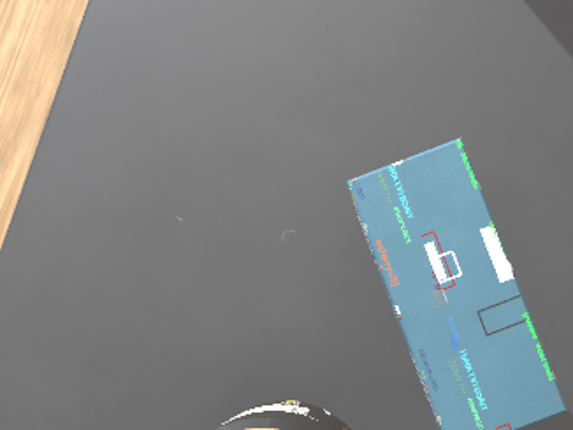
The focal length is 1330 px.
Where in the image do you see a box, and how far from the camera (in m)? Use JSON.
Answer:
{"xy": [456, 297], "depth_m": 0.391}

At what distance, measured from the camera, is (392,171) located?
39.5cm

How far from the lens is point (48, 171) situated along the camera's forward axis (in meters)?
0.573

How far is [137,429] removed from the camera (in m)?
0.561

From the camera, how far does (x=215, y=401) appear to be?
1.836 ft
